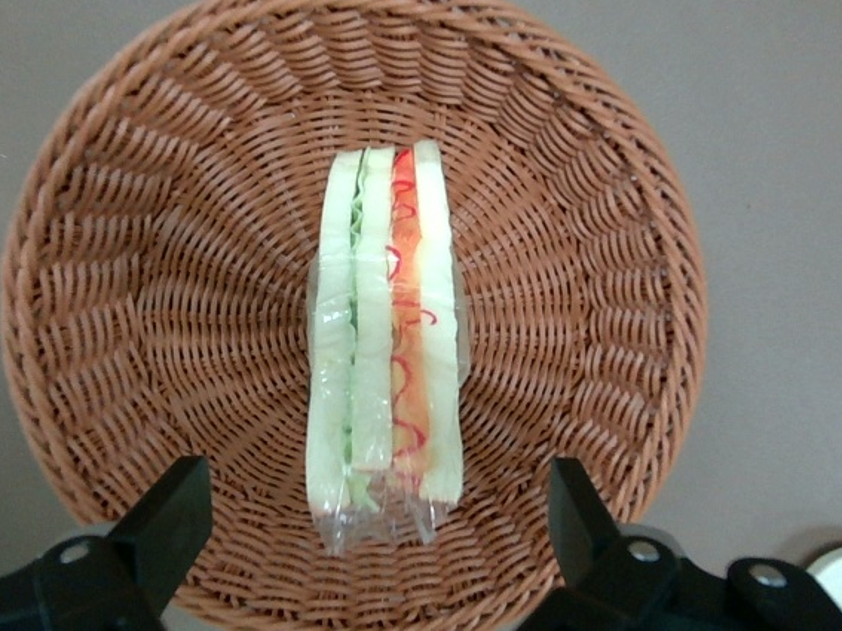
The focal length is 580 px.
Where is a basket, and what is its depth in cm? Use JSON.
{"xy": [128, 260], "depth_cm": 27.0}
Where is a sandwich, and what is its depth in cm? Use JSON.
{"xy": [386, 321], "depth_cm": 18.8}
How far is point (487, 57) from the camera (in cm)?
23.3
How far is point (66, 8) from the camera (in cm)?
26.8
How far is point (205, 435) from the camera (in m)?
0.29
